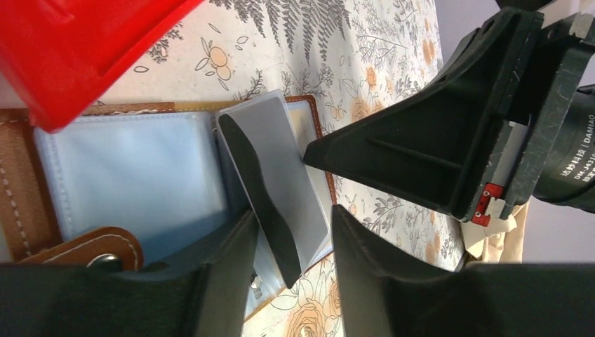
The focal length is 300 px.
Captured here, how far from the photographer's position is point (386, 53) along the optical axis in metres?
0.327

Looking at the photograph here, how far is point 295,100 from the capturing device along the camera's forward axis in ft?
0.629

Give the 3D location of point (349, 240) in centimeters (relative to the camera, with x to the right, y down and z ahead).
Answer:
(1.6, 2.2, 9.5)

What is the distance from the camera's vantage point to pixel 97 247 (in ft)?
0.271

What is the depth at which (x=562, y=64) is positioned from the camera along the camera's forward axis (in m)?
0.124

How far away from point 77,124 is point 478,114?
0.539 ft

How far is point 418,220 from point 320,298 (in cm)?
21.1

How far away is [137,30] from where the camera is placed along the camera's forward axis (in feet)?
0.269

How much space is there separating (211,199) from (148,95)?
0.050 metres

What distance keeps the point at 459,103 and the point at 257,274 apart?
0.434 feet

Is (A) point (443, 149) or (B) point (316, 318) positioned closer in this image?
(A) point (443, 149)

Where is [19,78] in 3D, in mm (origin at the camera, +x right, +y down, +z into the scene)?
(-53, -18, 57)

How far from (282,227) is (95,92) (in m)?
0.102

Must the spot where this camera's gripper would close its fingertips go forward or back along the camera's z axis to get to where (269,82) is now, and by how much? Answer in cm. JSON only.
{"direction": "forward", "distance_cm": 2.5}

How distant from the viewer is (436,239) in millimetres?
412

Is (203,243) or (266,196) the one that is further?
(266,196)

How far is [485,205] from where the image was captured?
0.447ft

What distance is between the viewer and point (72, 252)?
0.078 metres

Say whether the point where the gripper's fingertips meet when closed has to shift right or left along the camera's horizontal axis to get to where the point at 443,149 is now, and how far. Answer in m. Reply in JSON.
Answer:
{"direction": "right", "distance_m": 0.076}

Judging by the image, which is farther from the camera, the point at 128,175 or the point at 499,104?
the point at 499,104

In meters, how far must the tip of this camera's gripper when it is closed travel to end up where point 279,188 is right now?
0.014

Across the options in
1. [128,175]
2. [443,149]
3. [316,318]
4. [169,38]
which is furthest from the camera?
[316,318]

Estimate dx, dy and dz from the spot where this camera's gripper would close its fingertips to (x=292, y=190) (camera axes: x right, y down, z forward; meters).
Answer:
(-0.001, -0.008, 0.015)

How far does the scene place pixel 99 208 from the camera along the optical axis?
9.7 cm

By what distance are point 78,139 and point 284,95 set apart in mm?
114

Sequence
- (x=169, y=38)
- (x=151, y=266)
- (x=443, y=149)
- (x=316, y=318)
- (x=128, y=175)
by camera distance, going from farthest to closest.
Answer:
(x=316, y=318) → (x=443, y=149) → (x=169, y=38) → (x=128, y=175) → (x=151, y=266)

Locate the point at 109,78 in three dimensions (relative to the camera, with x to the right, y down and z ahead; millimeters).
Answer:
(-49, -24, 77)
